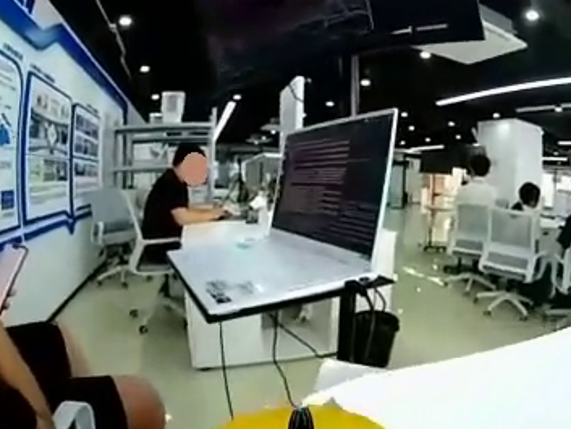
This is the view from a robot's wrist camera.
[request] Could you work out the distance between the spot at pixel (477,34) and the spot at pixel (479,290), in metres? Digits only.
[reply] 3.39
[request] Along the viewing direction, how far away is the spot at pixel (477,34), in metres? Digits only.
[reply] 0.39
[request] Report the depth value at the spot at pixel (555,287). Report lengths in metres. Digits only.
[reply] 2.24
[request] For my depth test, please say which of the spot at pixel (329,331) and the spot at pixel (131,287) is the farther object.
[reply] spot at pixel (131,287)
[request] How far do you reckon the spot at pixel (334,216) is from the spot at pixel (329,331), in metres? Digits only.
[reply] 1.69
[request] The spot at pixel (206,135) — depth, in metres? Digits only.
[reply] 4.68
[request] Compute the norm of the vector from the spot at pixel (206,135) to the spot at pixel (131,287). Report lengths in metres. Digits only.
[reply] 2.45
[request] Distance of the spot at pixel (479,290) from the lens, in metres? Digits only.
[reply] 3.09
